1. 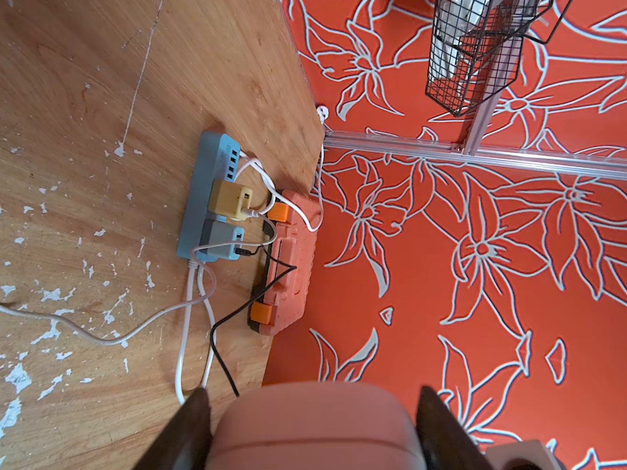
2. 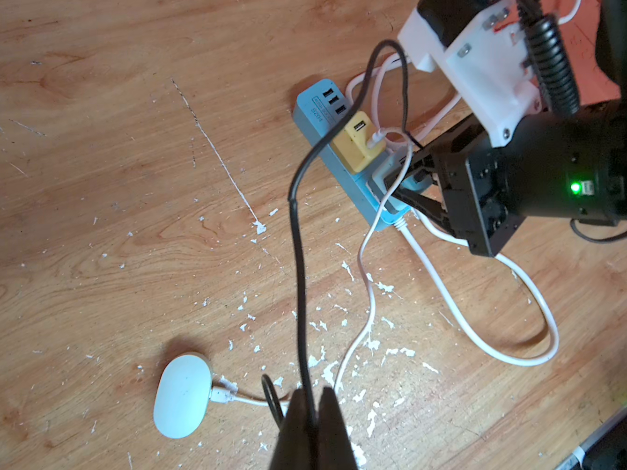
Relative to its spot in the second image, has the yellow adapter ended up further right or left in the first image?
left

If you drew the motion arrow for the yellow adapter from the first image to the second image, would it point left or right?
right

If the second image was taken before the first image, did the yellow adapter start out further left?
no

